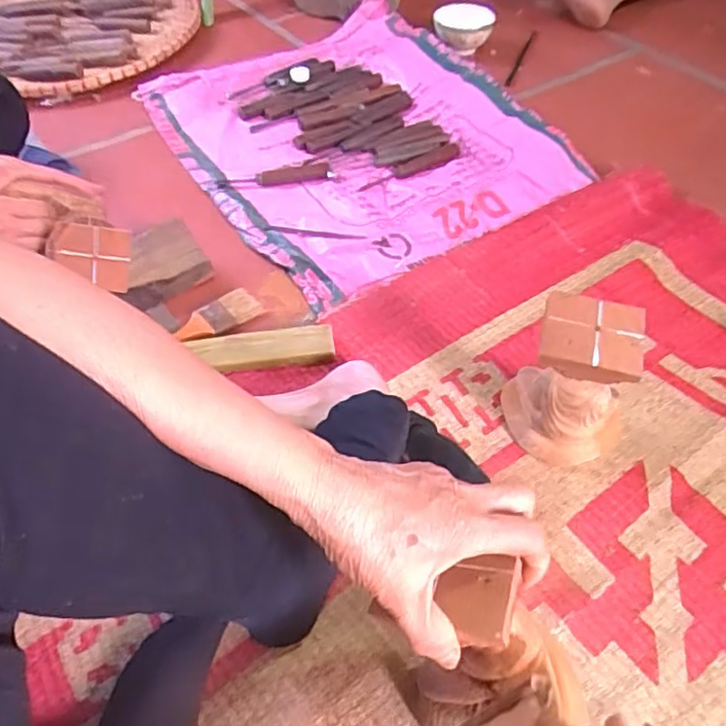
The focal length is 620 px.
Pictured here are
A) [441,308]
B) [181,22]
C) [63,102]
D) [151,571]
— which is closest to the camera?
[151,571]

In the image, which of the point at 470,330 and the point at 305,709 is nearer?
the point at 305,709

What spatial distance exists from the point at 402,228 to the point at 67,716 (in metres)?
0.62

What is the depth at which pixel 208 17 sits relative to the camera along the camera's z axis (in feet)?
3.93

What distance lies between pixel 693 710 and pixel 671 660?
0.04 m

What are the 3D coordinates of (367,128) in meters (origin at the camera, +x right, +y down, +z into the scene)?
(0.008, -0.353, 0.955)

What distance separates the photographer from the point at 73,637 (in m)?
0.51

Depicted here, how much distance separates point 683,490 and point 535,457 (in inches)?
5.47

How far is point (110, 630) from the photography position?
1.678 ft

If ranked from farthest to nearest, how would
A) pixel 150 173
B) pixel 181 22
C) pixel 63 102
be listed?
1. pixel 181 22
2. pixel 63 102
3. pixel 150 173

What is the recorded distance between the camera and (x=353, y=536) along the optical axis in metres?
0.31

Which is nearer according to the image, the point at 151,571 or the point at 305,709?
the point at 151,571

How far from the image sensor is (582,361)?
46.2 centimetres

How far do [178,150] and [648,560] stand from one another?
2.706ft

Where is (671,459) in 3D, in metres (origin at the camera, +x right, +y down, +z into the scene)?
(0.300, 0.094, 0.585)

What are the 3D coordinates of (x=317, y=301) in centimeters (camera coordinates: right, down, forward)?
(-5.3, -7.3, 74.5)

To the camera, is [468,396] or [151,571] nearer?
[151,571]

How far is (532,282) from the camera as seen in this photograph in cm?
73.2

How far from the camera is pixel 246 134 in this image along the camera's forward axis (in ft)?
3.19

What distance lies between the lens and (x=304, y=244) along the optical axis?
0.80m

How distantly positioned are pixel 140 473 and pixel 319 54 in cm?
101.7

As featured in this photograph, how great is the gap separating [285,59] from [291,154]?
0.738 feet

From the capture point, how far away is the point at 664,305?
706 mm
